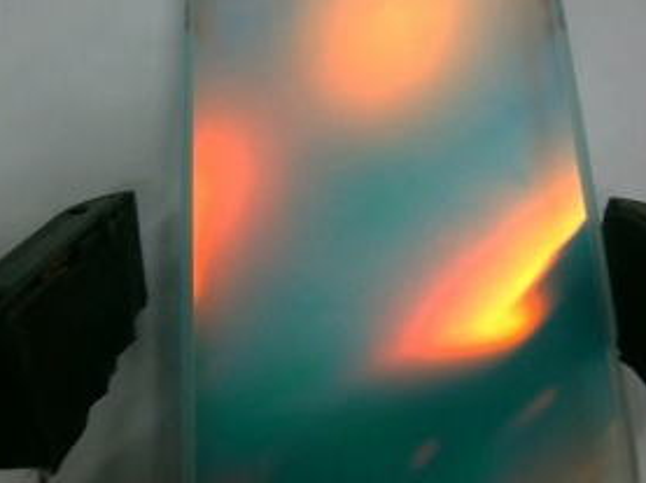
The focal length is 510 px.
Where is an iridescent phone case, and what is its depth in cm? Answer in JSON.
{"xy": [399, 358], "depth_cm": 8.5}
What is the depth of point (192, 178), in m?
0.100
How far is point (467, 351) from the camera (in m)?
0.085
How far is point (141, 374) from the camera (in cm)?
9.0
